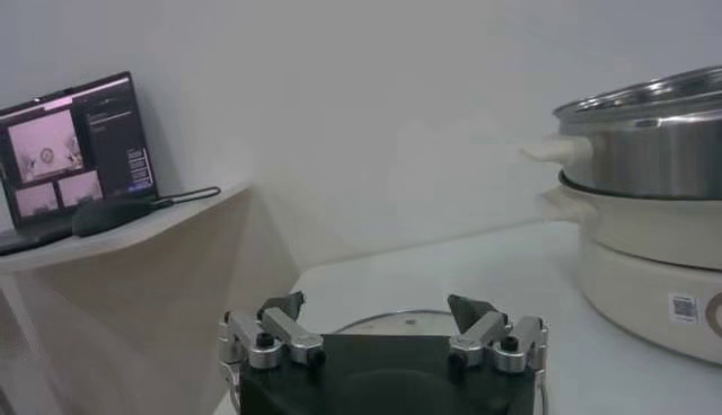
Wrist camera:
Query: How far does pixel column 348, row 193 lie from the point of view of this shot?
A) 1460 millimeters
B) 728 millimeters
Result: B
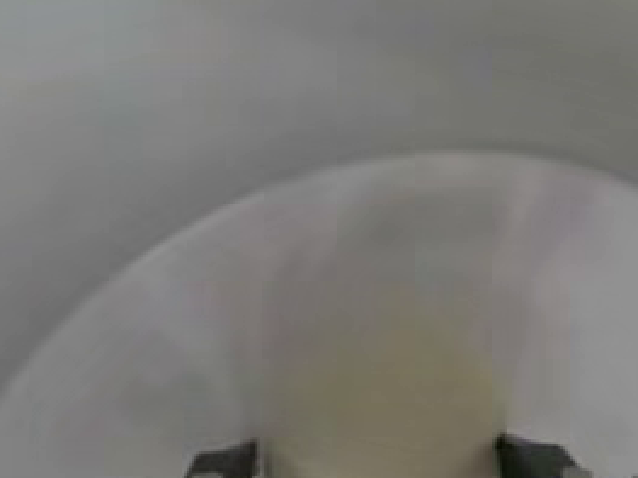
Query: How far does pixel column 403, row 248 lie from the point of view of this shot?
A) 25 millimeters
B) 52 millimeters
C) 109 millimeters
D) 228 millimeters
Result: D
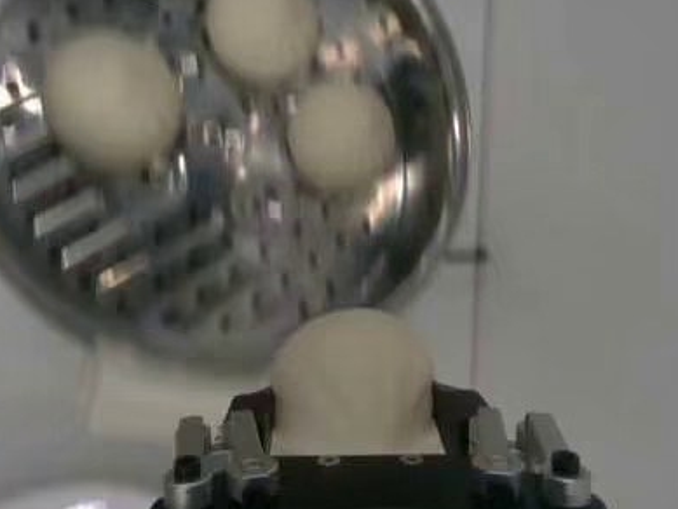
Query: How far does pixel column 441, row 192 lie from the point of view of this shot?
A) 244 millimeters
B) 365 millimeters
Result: B
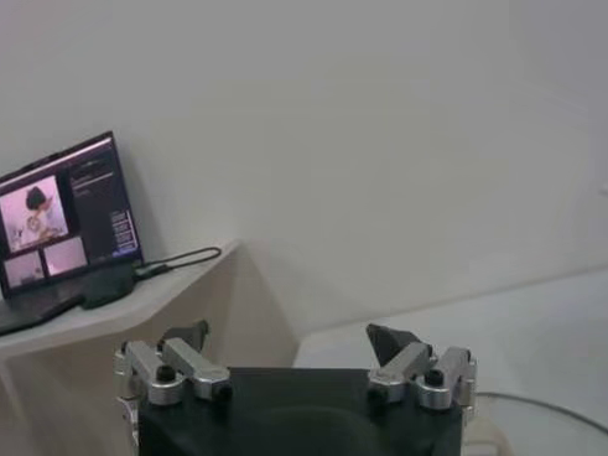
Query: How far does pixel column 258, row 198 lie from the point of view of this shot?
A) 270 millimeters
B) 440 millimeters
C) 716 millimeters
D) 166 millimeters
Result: C
